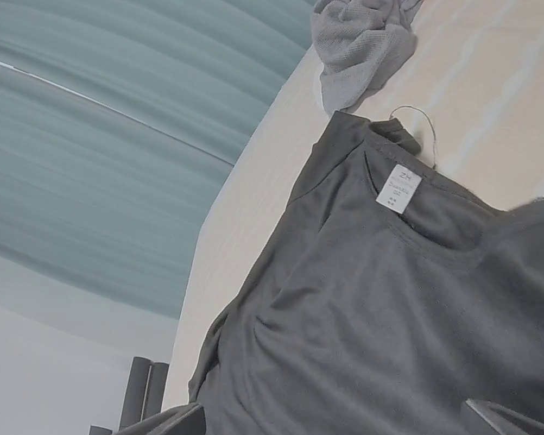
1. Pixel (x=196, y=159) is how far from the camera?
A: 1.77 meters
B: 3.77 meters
A
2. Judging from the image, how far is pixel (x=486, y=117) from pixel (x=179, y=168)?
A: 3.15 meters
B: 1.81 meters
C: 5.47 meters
B
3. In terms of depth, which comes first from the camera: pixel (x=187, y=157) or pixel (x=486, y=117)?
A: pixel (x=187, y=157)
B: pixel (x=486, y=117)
B
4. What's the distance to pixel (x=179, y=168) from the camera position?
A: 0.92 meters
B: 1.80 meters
B
